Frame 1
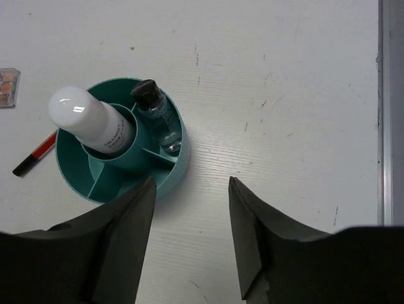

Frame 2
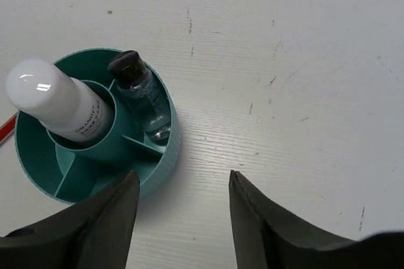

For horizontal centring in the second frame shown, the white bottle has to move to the right.
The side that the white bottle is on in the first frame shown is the left.
